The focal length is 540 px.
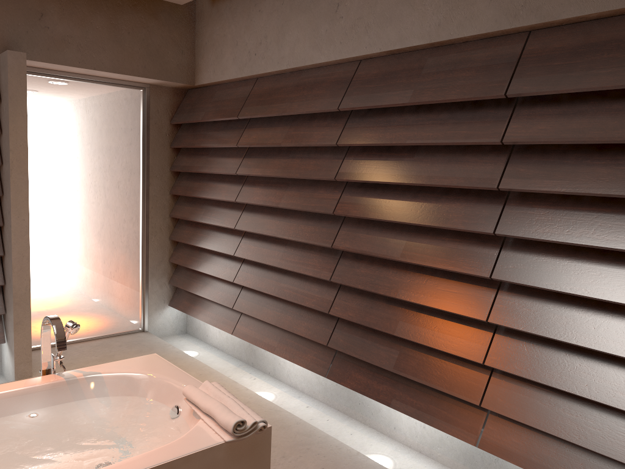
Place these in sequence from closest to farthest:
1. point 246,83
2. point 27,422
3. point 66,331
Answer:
point 27,422 < point 66,331 < point 246,83

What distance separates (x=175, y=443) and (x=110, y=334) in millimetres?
2853

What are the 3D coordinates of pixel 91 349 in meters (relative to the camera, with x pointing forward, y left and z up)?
(4.01, 1.63, -0.85)

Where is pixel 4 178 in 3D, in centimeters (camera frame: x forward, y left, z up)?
(334, 190, 35)

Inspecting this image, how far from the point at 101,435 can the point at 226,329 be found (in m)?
2.00

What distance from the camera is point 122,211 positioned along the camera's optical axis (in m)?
4.25

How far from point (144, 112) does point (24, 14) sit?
3.55 feet

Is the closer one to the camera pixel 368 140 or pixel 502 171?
pixel 502 171

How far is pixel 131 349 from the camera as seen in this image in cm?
405

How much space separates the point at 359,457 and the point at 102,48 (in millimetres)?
3107

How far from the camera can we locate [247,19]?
3662 mm

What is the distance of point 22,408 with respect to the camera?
2060 millimetres

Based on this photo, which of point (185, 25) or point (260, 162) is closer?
point (260, 162)

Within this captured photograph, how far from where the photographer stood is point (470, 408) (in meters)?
2.48

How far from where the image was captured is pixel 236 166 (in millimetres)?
3748

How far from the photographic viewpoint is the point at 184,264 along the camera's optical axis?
171 inches

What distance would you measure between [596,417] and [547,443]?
25 cm

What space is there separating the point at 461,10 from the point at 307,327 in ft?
6.24

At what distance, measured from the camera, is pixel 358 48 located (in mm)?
2909

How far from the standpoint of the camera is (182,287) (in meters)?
4.37

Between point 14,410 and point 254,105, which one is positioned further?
point 254,105

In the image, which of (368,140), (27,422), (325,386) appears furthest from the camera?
(325,386)

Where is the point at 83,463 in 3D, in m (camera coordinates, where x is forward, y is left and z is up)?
(1.73, 0.73, -0.73)
